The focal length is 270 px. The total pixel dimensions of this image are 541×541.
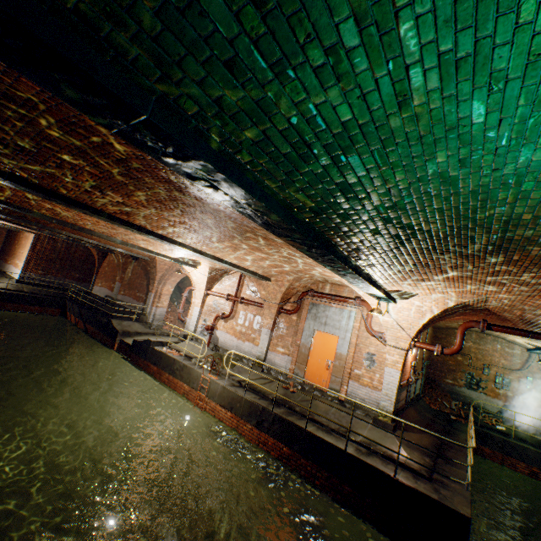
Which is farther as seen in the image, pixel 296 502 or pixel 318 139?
pixel 296 502

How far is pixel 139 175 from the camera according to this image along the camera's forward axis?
4363 mm

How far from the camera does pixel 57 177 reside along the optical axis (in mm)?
4992

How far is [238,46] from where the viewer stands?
1529 mm

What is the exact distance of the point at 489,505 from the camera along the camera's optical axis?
12.4 metres

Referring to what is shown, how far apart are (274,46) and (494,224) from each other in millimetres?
3102

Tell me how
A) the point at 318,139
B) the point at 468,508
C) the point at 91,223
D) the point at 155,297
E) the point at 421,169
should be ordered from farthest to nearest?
the point at 155,297, the point at 91,223, the point at 468,508, the point at 421,169, the point at 318,139

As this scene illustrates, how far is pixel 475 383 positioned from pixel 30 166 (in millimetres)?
20875

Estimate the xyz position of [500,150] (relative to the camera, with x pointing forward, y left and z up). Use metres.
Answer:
(2.01, -1.71, 0.90)

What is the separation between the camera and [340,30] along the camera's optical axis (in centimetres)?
141

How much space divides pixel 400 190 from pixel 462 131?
86 cm

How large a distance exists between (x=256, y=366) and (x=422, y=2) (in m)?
12.1

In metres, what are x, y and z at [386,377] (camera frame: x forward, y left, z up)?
(9.01, -3.87, -3.56)

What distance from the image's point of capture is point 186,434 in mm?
10406

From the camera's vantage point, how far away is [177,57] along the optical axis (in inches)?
63.2

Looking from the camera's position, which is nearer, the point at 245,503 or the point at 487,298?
the point at 487,298

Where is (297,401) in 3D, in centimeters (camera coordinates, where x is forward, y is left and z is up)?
(991, -101, -479)

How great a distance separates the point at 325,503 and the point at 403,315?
572 centimetres

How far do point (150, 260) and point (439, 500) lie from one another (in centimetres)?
1748

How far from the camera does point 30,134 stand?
151 inches

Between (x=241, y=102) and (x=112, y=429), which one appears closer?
(x=241, y=102)

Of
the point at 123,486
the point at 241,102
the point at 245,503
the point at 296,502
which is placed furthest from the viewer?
the point at 123,486

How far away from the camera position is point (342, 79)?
1669mm
